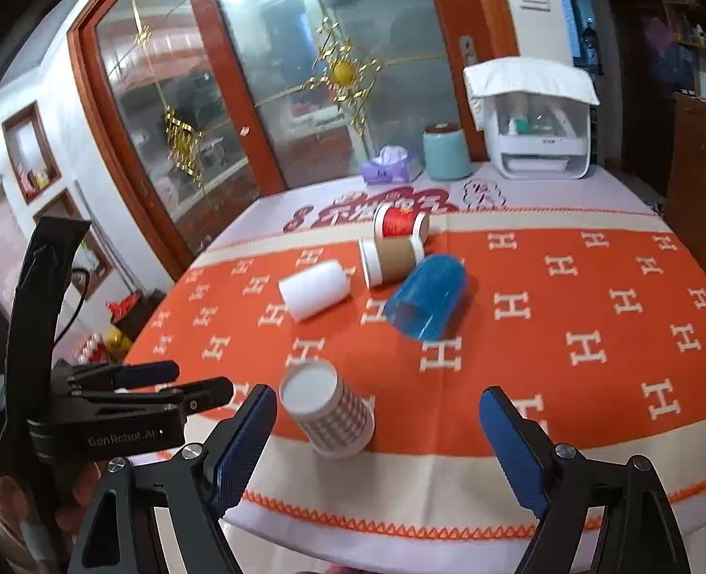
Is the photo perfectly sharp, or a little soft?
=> A little soft.
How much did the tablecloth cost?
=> The photo can't tell us that.
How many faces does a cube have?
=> Six.
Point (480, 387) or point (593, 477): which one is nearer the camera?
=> point (593, 477)
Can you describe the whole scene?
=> Several cups stand or lie on a table covered with an orange, white and cream cloth patterned with H shapes. Black gripper parts reach in from the edges of the view. Behind the table are wood-framed glass doors with shiny gold ornaments hanging on them.
